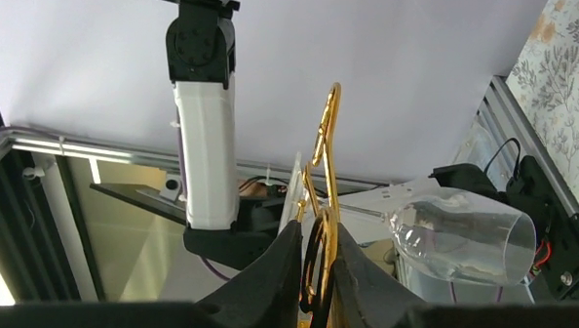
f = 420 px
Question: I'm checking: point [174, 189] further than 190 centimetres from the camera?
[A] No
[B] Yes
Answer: [A]

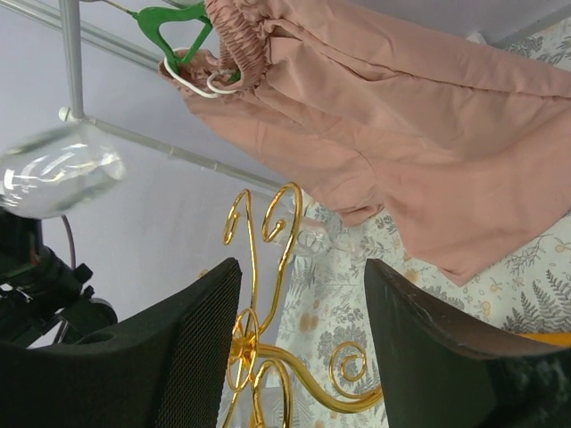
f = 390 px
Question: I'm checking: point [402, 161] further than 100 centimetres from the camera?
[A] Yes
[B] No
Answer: [B]

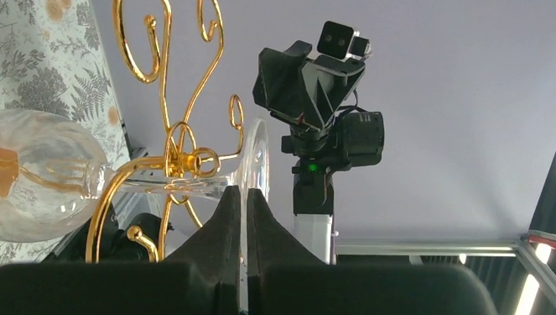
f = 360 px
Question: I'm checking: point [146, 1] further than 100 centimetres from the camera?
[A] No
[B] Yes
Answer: [A]

